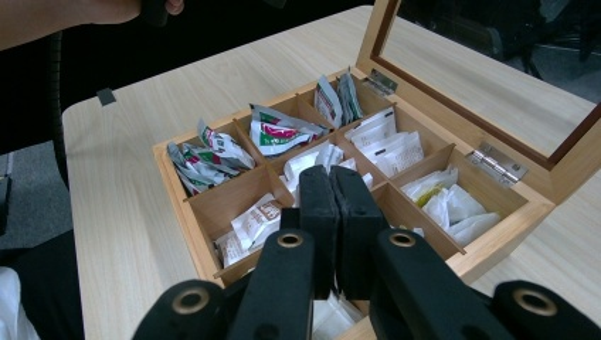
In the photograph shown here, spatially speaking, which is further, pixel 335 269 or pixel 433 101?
pixel 433 101

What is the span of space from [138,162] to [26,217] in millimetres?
1108

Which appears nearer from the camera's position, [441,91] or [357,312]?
[357,312]

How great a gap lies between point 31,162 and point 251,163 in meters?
1.506

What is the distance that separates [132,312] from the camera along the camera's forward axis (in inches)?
10.08

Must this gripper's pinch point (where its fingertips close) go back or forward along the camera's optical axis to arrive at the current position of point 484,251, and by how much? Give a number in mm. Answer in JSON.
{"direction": "forward", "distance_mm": 79}

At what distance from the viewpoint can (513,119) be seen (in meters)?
0.232

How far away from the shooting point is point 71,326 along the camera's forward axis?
1.010 ft

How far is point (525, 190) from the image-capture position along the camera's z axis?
0.719ft

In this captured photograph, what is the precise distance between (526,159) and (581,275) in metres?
0.117

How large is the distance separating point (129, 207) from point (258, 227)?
0.590 ft

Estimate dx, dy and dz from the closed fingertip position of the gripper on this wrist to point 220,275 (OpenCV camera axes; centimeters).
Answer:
(-5.9, 6.0, 8.1)

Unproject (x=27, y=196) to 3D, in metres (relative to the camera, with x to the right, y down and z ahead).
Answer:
(-1.054, 0.103, 1.184)

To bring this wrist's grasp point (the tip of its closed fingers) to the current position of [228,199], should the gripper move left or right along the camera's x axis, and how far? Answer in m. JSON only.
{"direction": "left", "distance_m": 0.068}

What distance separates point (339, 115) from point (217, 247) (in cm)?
16.1

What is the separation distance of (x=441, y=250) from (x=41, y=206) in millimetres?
1419

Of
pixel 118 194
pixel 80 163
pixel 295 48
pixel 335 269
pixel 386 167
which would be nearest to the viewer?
pixel 335 269

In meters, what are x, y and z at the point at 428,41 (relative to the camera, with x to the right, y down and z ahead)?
(0.117, -0.116, 0.278)

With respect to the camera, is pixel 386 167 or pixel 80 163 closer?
pixel 386 167

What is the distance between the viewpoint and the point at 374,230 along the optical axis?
0.076 m

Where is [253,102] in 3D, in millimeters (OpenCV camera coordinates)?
(-67, -95, 439)

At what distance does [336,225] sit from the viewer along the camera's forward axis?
7.8 centimetres

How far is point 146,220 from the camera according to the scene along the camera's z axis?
0.317m

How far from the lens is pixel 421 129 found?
0.901ft

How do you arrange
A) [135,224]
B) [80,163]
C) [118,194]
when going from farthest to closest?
[80,163] → [118,194] → [135,224]

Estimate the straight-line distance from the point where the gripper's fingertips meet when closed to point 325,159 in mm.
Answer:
159

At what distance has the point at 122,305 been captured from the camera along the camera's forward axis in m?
0.261
